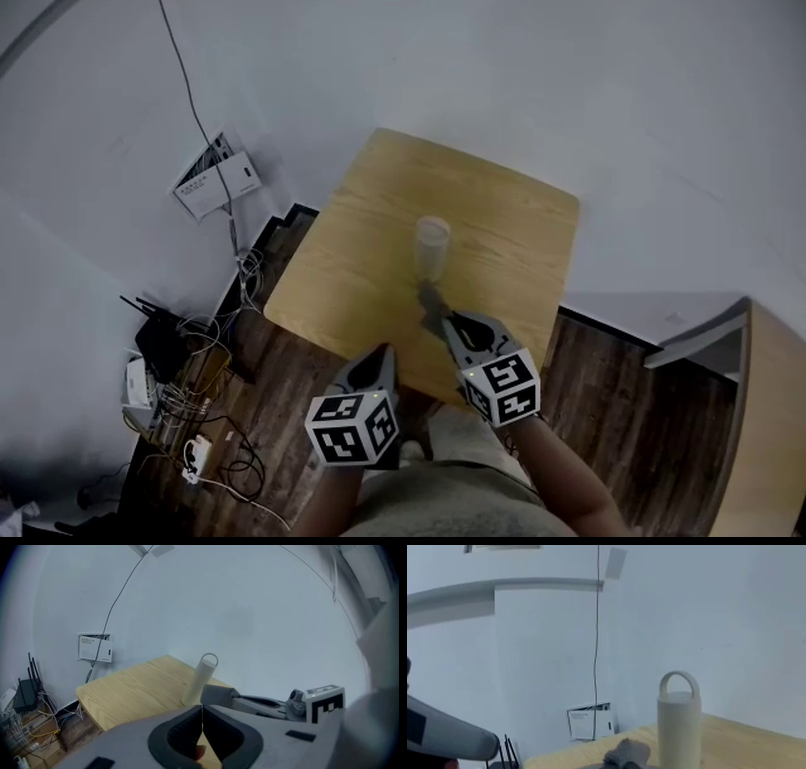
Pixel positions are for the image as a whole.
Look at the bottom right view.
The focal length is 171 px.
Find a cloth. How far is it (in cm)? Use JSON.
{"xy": [625, 753], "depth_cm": 11.1}
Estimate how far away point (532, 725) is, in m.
0.949
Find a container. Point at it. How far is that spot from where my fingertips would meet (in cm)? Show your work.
Where the fingertips would meet: pixel (610, 760), depth ≈ 10.7 cm
Container: pixel (679, 725), depth ≈ 20.3 cm
Ahead = object depth − fingertip depth = 20.3 − 10.7 = 9.6 cm
Right of the fingertips ≈ 7.9 cm
Down from the fingertips ≈ 0.3 cm
Total distance = √(ahead² + right² + down²) = √(9.6² + 7.9² + 0.3²) = 12.4 cm
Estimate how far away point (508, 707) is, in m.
0.881
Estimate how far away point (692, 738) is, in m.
0.205
